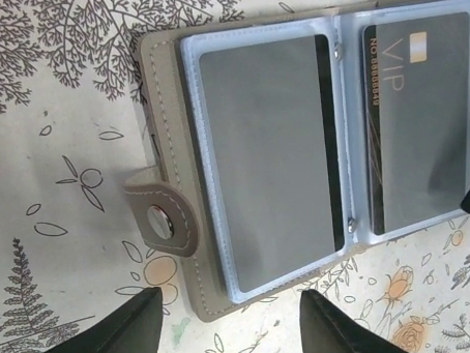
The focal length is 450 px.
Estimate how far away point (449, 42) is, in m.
0.188
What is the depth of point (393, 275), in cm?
22.9
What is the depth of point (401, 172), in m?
0.193
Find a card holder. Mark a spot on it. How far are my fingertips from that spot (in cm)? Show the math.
Where the fingertips would meet: at (231, 297), depth ≈ 14.9 cm
Card holder: at (317, 163), depth ≈ 17.1 cm
Forward = object depth - fingertip depth = 17.1 - 14.9 = 2.2 cm
Right of the fingertips ≈ 3.3 cm
Down from the fingertips ≈ -4.9 cm
Distance = √(forward² + right² + down²) = √(2.2² + 3.3² + (-4.9)²) = 6.3 cm
